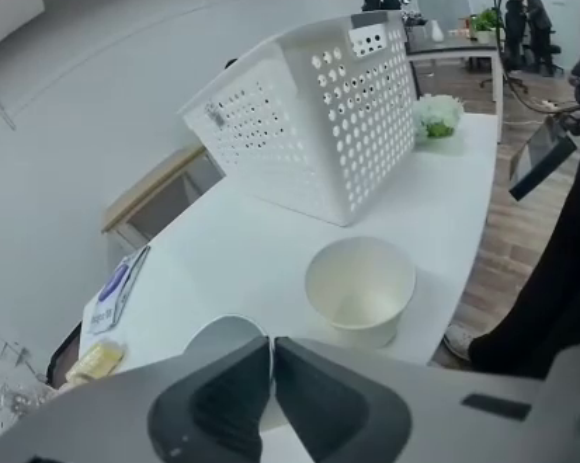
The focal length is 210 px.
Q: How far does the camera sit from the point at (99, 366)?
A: It's roughly 18.6 centimeters from the lens.
